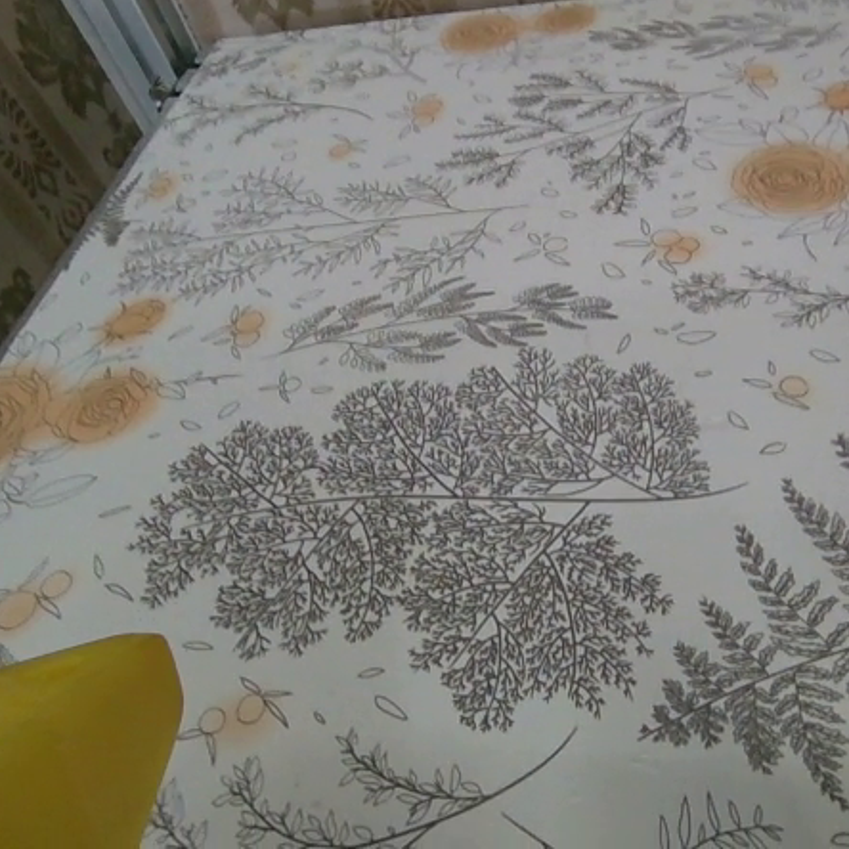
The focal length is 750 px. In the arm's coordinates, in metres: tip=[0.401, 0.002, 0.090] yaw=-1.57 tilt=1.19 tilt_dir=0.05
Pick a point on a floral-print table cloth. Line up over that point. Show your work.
Floral-print table cloth: at (547, 394)
Going straight down, the gripper lands at: (591, 805)
Offset right in the image ≈ -0.007 m
Offset up in the image ≈ 0.105 m
Image right, in the arm's axes = (cos(yaw), sin(yaw)) = (cos(-1.57), sin(-1.57)) = (0.001, -1.000)
Image up, in the arm's axes = (-sin(yaw), cos(yaw)) = (1.000, 0.001)
Move = offset right × image right + offset up × image up = -0.007 × (0.001, -1.000) + 0.105 × (1.000, 0.001) = (0.105, 0.007) m
New position = tip + move = (0.401, 0.002) + (0.105, 0.007) = (0.506, 0.009) m
Distance to move = √(0.105² + 0.007²) = 0.105 m
Lined up to begin with (within 0.02 m)? 0.105 ≥ 0.02, so no
